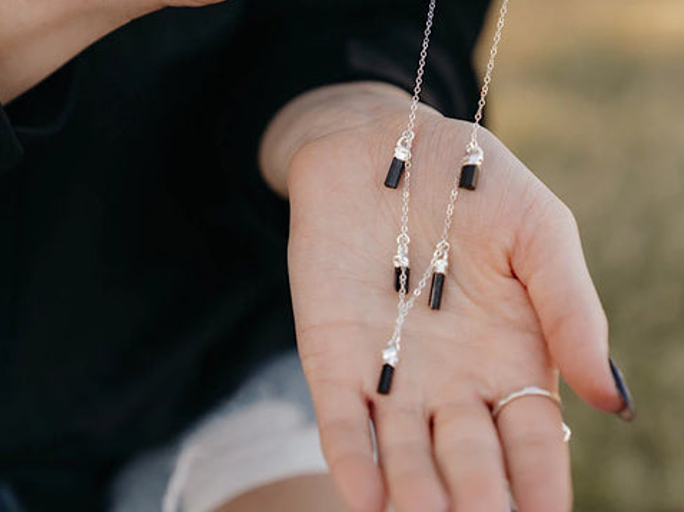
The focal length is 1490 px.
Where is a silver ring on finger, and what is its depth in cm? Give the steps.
Pixel: (533, 395)
Endpoints: (507, 395), (571, 429)
Apparent span = √((571 - 507)² + (429 - 395)²) = 72 px
Actual span ≈ 2.3 cm
Depth = focal length × actual span / apparent span = 1490 × 2.3 / 72 = 47.6 cm
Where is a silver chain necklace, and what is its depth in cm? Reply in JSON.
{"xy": [462, 182], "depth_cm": 51.4}
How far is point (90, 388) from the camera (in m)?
0.630
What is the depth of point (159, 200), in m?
0.648
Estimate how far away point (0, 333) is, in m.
0.608
